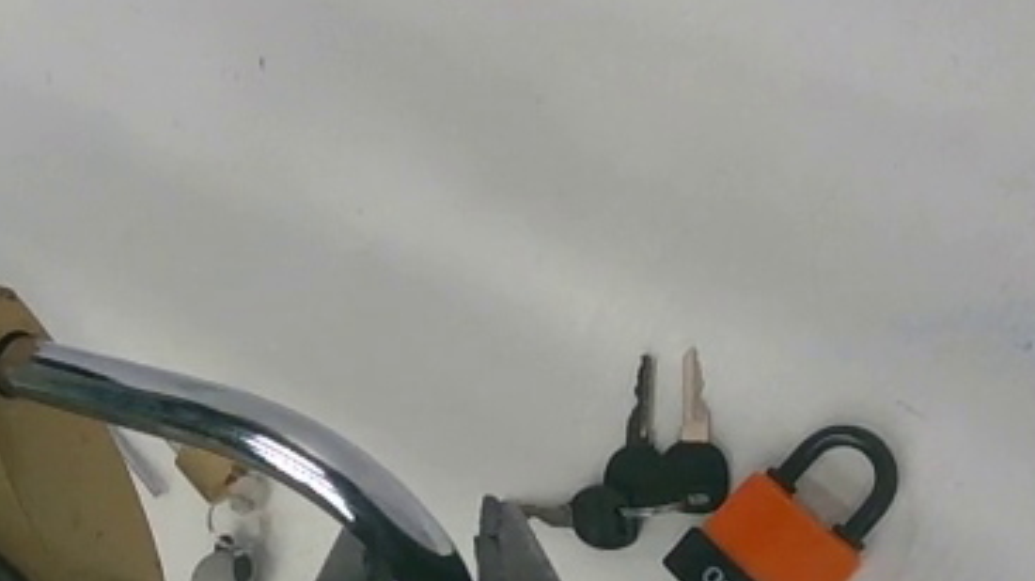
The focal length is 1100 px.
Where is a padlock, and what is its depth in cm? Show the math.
Location: (762, 565)
Endpoints: (749, 479), (846, 577)
Span in the image = sqrt((846 - 749)^2 + (577 - 479)^2) = 138 px
Physical span ≈ 4.0 cm
Depth = focal length * physical span / span in the image = 1100 * 4.0 / 138 = 31.9 cm
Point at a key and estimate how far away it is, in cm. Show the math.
Location: (700, 478)
Endpoints: (684, 357), (700, 511)
Span in the image = sqrt((700 - 684)^2 + (511 - 357)^2) = 155 px
Physical span ≈ 5.2 cm
Depth = focal length * physical span / span in the image = 1100 * 5.2 / 155 = 36.9 cm
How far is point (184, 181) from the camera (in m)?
0.481
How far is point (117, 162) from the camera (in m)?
0.502
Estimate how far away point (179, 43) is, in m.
0.493
